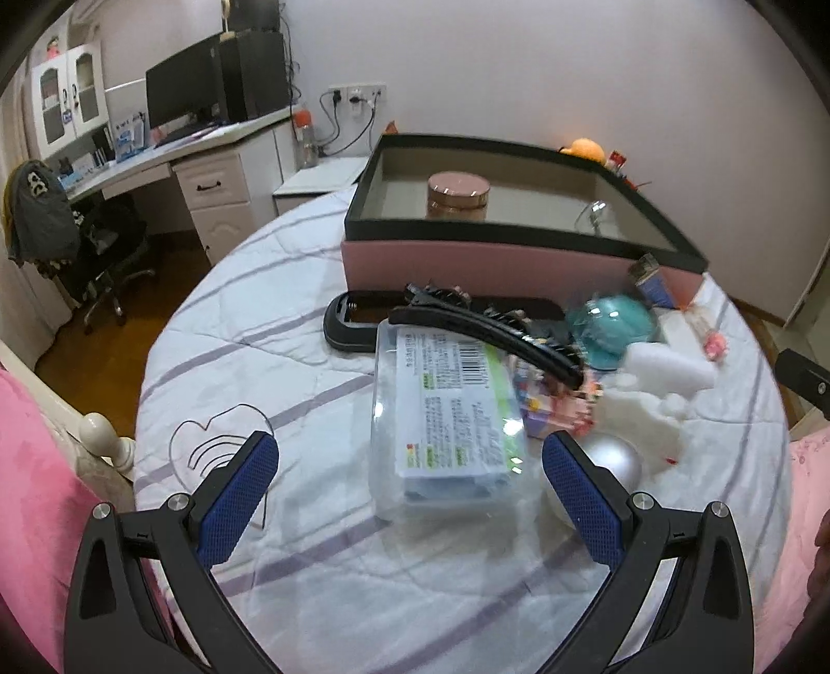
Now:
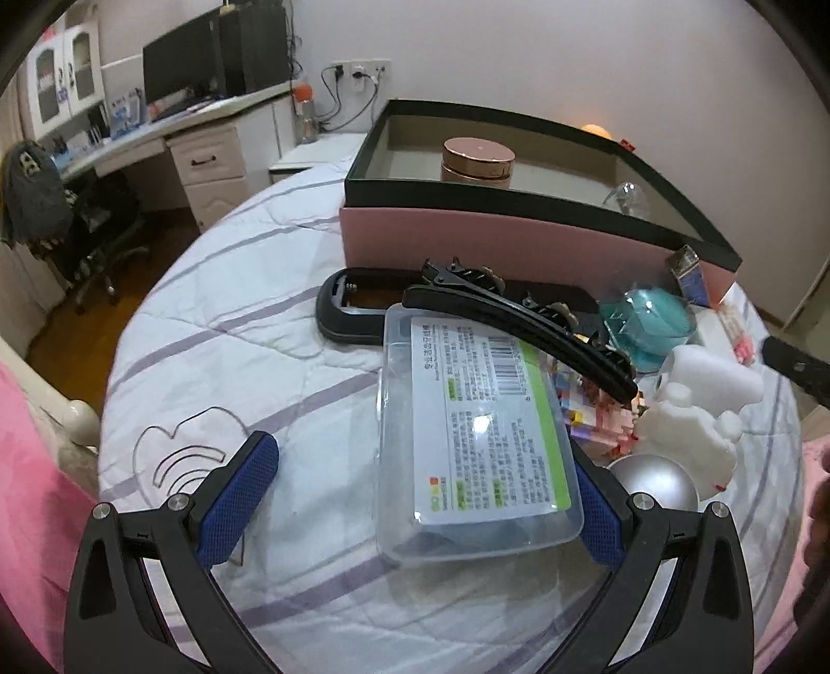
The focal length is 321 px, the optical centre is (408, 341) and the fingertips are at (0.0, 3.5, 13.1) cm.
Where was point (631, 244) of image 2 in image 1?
[592, 259]
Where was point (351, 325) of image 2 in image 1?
[353, 337]
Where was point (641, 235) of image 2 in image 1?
[603, 249]
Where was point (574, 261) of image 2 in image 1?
[543, 277]
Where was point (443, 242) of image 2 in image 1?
[427, 267]
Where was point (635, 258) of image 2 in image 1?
[600, 270]
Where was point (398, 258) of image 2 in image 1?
[390, 282]
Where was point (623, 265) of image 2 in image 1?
[590, 277]
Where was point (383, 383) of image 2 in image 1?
[375, 381]
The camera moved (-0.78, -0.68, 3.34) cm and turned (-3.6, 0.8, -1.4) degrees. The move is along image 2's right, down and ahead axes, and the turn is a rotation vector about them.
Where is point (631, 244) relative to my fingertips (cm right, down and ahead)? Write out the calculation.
Match in image 1: (592, 259)
Lens distortion: too large to triangulate
Depth by eye ≈ 13.9 cm
Right of the camera ≈ 12.3 cm
Down from the camera ≈ -5.3 cm
From the fingertips = (right, down, depth) - fingertips = (12.3, -5.3, 13.9) - (0.0, 3.5, 13.1) = (12.3, -8.8, 0.8) cm
If I closed now, would that point be between the fingertips? no
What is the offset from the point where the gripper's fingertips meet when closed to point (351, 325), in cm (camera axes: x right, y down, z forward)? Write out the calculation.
Match in image 1: (353, 337)
Lens distortion: small
Corrected for the turn = (353, 337) rotated by (3.6, -0.8, 1.4) degrees = (349, 315)
Shift in y = 315 - 325 = -10 px
Pixels from centre = 315 - 341 = -26 px
Depth = (focal length · move down - pixels from centre · move ahead) / shift = (321 · (-0.68) - (-26) · 3.34) / (-10) = (-218.28 - (-86.84)) / (-10) = -131.44 / (-10) = 13.1 cm
Right of the camera = (x - centre x) · depth / focal length = (351 - 408) · 13.1 / 321 = -2.3 cm
Down from the camera = (y - centre y) · depth / focal length = (325 - 341) · 13.1 / 321 = -0.7 cm
From the fingertips = (right, down, depth) - fingertips = (-2.3, -0.7, 13.1) - (0.0, 3.5, 13.1) = (-2.3, -4.2, 0.0) cm
If I closed now, would that point be between the fingertips? no
